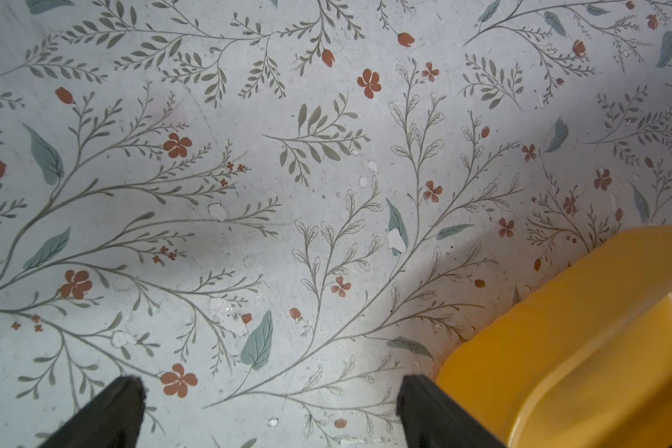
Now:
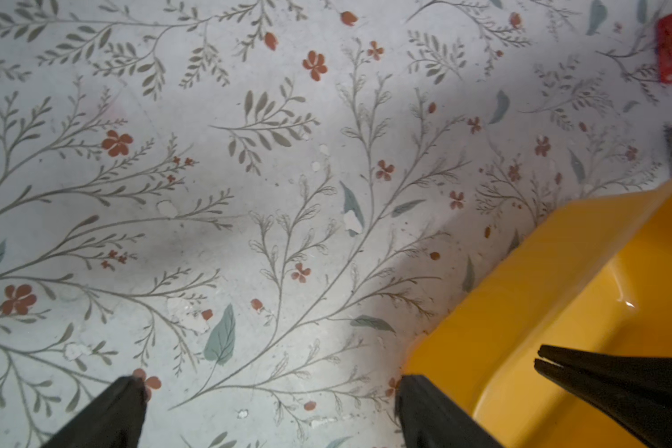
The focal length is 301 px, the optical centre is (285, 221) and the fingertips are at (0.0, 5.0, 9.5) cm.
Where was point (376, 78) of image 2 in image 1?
[429, 98]
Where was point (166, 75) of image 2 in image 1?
[227, 85]
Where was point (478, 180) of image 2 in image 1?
[530, 209]
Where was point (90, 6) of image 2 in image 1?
[165, 18]
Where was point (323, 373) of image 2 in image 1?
[356, 391]
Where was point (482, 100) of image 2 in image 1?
[539, 127]
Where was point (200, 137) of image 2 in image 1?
[254, 145]
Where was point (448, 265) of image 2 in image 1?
[493, 295]
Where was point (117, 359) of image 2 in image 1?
[159, 352]
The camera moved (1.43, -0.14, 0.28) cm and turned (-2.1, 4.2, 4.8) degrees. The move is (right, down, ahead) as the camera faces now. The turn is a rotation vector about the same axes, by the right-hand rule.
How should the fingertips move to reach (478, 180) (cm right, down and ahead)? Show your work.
Same point in image 1: (530, 209)
Lens distortion: small
With the camera's turn undone = (530, 209) rotated by (2.1, -4.2, -4.8) degrees = (494, 180)
Shift in x = 494 - 478 = 16 px
Pixels from centre = 494 - 285 = 209 px
Depth = (focal length * move right - pixels from centre * move ahead) / shift = (301 * 1.43 - 209 * 0.28) / 16 = (430.43 - 58.52) / 16 = 371.91 / 16 = 23.2 cm
Right of the camera ≈ 14.9 cm
Down from the camera ≈ -3.0 cm
Offset = (right, down, depth) - fingertips = (14.9, -3.0, 23.2) - (0.0, 5.0, 9.5) = (14.9, -8.0, 13.7) cm
Between the fingers? no
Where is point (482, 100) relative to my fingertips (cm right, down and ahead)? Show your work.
Same point in image 1: (539, 127)
Lens distortion: small
With the camera's turn undone = (539, 127) rotated by (2.1, -4.2, -4.8) degrees = (498, 101)
Shift in x = 498 - 482 = 16 px
Pixels from centre = 498 - 285 = 213 px
Depth = (focal length * move right - pixels from centre * move ahead) / shift = (301 * 1.43 - 213 * 0.28) / 16 = (430.43 - 59.64) / 16 = 370.79 / 16 = 23.2 cm
Right of the camera ≈ 15.3 cm
Down from the camera ≈ -8.7 cm
Offset = (right, down, depth) - fingertips = (15.3, -8.7, 23.2) - (0.0, 5.0, 9.5) = (15.3, -13.7, 13.7) cm
Between the fingers? no
